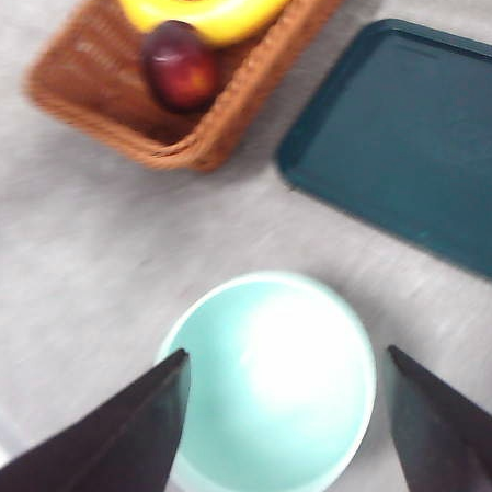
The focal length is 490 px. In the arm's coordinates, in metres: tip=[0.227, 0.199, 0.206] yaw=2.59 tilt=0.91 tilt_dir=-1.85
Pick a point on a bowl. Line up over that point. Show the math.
Bowl: pixel (270, 389)
Going straight down, the gripper lands at: (386, 447)
Error right in the image ~ -0.070 m
Error up in the image ~ 0.035 m
Image right, in the arm's axes = (cos(yaw), sin(yaw)) = (cos(2.59), sin(2.59)) = (-0.852, 0.524)
Image up, in the arm's axes = (-sin(yaw), cos(yaw)) = (-0.524, -0.852)
Move = error right * image right + error up * image up = -0.070 * (-0.852, 0.524) + 0.035 * (-0.524, -0.852) = (0.041, -0.067) m
Goal = tip + move = (0.227, 0.199) + (0.041, -0.067) = (0.268, 0.132) m
Length of the move = sqrt(0.041**2 + (-0.067)**2) = 0.079 m
Already lined up (within 0.02 m)? 0.079 >= 0.02, so no
